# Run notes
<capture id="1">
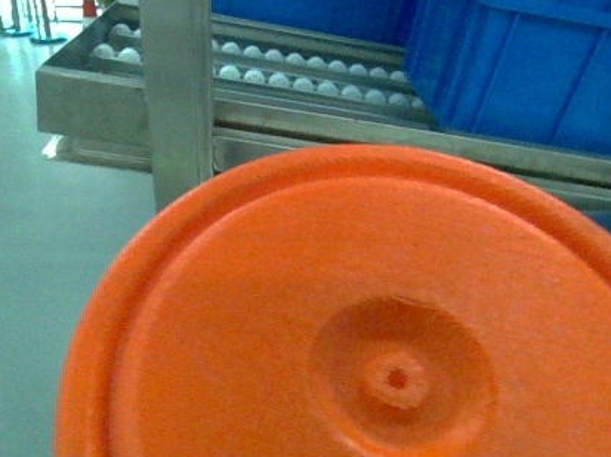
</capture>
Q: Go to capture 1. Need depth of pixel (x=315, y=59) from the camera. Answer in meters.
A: 1.058 meters
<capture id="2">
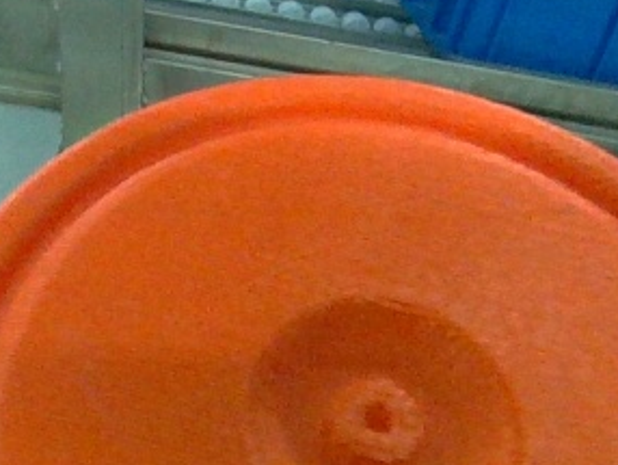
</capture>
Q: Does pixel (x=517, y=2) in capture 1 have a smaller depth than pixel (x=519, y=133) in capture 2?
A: Nope
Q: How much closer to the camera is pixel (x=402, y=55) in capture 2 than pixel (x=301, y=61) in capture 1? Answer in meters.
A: 0.283 meters
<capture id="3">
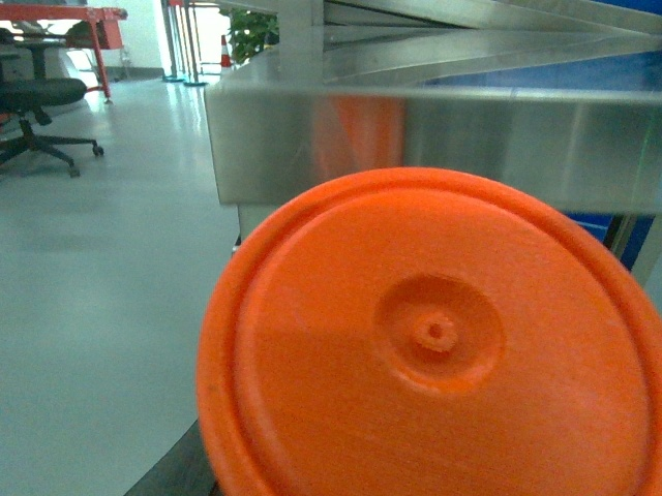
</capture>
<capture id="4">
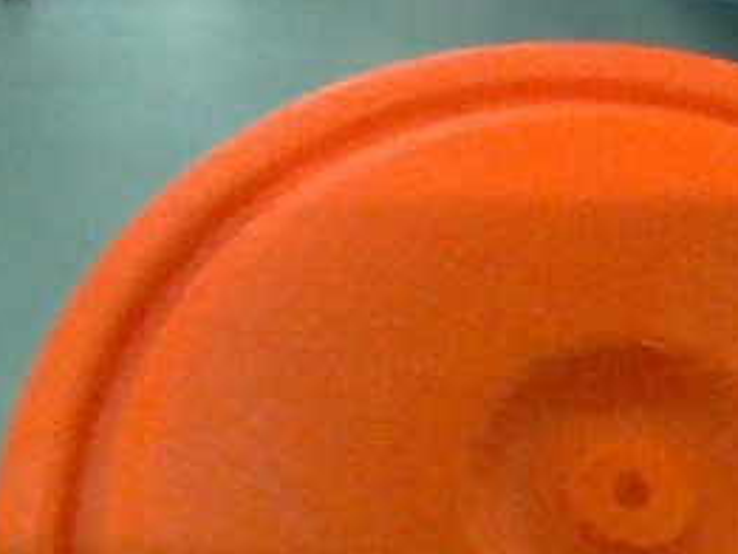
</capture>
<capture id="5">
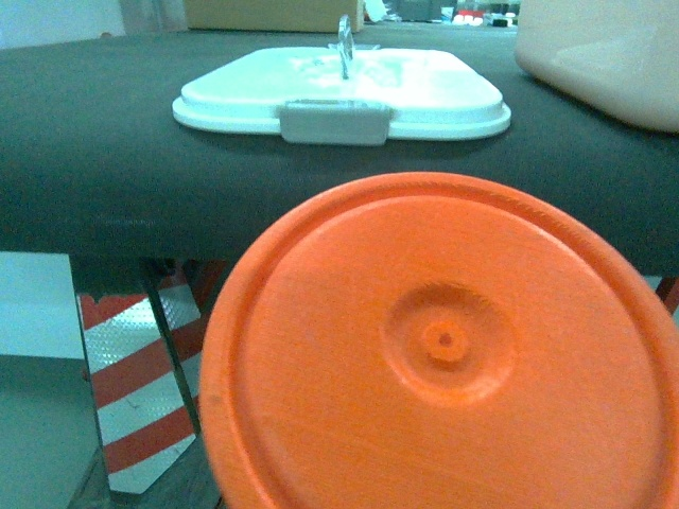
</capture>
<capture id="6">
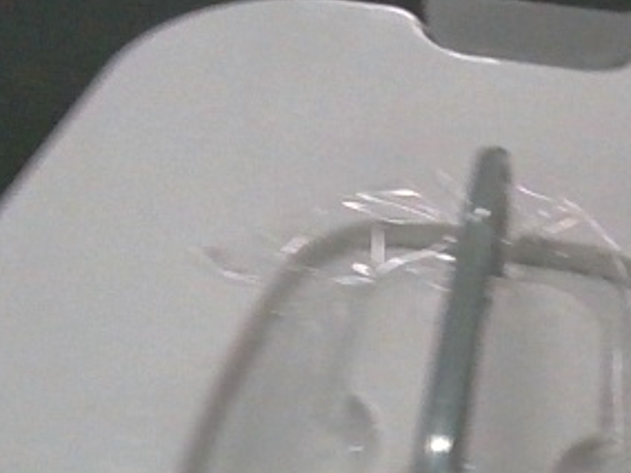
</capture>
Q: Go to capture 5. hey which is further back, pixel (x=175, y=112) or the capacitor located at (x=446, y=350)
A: Pixel (x=175, y=112)
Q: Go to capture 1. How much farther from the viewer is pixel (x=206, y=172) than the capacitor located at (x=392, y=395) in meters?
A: 0.580 meters
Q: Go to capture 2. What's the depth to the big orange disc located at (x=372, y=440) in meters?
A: 0.079 meters
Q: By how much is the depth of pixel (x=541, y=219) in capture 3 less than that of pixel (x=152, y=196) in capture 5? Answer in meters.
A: 0.180 meters
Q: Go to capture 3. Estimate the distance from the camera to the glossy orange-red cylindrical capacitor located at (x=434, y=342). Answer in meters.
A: 0.073 meters
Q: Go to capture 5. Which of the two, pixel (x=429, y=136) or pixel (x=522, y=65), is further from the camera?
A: Pixel (x=522, y=65)
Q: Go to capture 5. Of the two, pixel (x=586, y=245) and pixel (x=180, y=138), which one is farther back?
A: Pixel (x=180, y=138)
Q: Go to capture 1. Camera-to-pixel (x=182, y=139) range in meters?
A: 0.635 meters
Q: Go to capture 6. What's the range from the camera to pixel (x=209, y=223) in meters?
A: 0.204 meters
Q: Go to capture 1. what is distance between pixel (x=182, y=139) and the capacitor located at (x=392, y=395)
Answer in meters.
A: 0.590 meters
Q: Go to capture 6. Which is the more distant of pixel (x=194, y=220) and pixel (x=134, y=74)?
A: Pixel (x=134, y=74)
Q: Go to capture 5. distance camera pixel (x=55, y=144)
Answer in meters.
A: 0.267 meters
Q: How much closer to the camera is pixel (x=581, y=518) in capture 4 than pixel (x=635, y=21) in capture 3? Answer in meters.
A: 0.597 meters
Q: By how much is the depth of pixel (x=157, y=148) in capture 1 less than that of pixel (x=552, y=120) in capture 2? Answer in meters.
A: 0.171 meters
